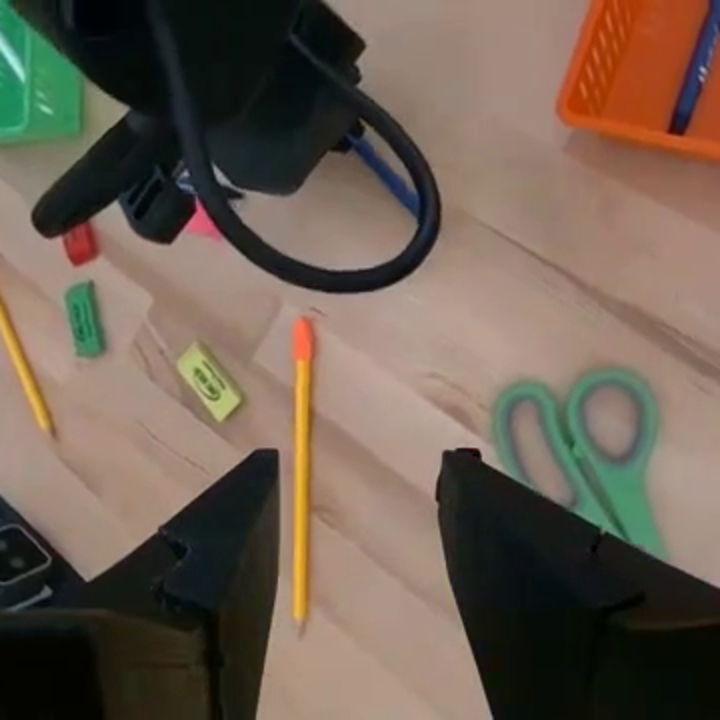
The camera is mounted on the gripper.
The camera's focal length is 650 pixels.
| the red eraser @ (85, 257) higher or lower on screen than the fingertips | Higher. |
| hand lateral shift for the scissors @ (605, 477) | 13.0 cm to the right. |
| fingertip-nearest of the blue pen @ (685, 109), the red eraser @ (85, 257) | The blue pen. |
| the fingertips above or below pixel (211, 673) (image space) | Above. |
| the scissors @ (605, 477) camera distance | 30.4 cm. |
